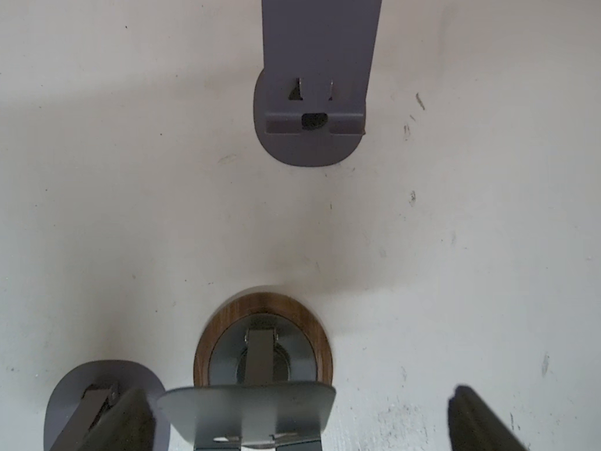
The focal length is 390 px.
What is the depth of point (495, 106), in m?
0.290
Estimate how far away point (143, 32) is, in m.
0.286
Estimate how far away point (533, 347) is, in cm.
27.2
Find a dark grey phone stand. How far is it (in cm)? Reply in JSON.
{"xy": [320, 11], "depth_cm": 18.7}
